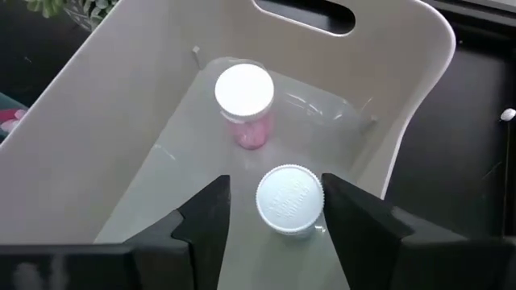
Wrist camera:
**What is the lateral distance, with direction, from the gripper tips to the white bin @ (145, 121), in cm?**
8 centimeters left

**In camera terms, does the TCP go up or down to point at the white bin?**
up

**find the forward offset of the white bin from the fingertips along the tool axis
(Unit: cm)**
5 centimeters

**How far is the fingertip position from the white-capped bottle, in cm?**
1 centimeter

